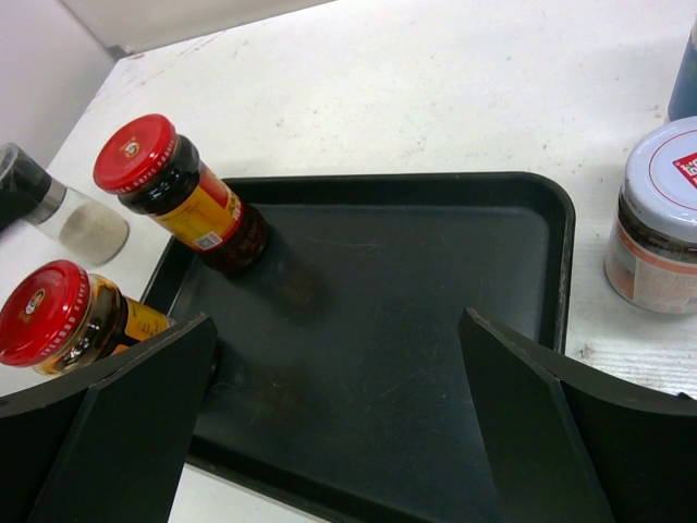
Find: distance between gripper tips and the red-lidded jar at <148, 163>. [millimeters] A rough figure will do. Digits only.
199
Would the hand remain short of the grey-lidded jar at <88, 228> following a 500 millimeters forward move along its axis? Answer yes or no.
No
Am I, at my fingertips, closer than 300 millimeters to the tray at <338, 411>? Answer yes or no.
Yes
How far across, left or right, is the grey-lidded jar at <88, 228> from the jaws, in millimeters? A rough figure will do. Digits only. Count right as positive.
-265
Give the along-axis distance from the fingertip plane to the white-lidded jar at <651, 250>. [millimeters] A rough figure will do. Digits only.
49
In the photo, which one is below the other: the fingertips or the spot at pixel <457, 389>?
The spot at pixel <457, 389>
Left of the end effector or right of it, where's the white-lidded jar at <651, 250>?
right
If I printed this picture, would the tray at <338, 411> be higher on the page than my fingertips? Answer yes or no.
No
